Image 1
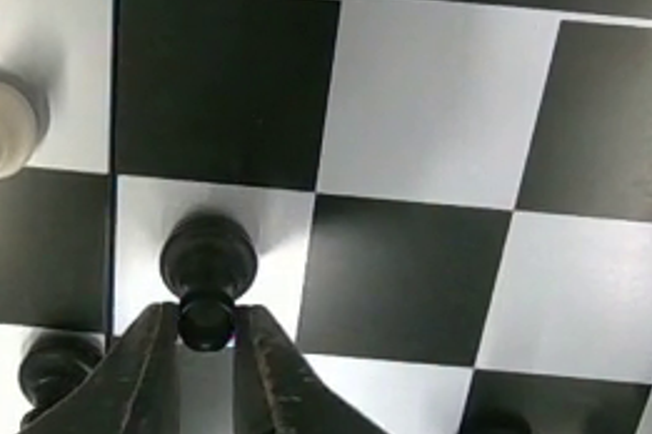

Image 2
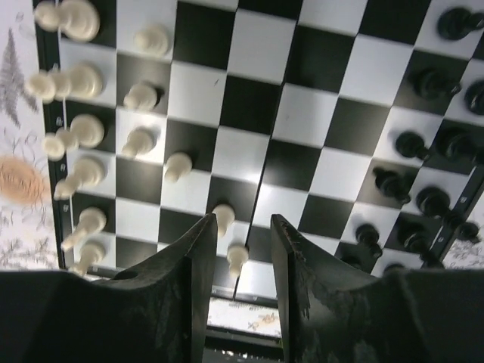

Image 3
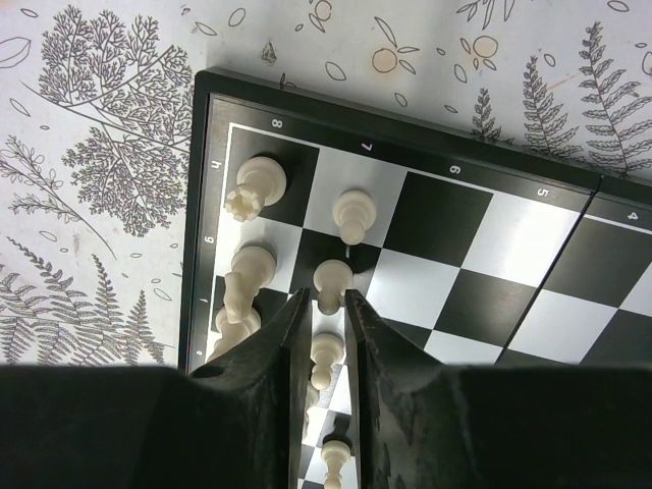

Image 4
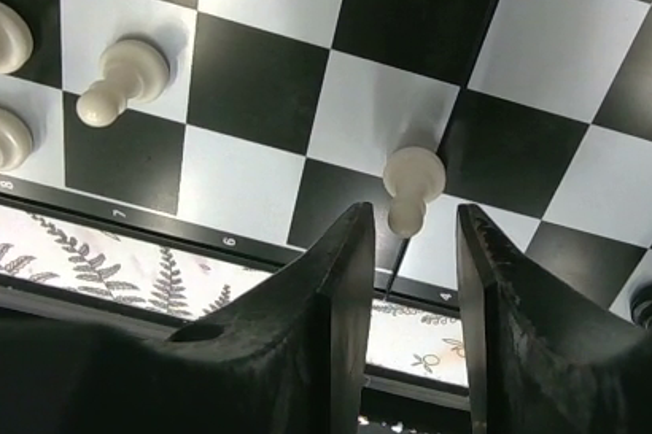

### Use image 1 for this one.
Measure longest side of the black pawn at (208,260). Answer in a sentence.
That's around 2.3 cm.

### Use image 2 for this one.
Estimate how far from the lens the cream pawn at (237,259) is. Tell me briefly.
Roughly 20.9 cm.

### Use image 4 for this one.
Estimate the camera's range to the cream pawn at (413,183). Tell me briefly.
Roughly 15.3 cm from the viewpoint.

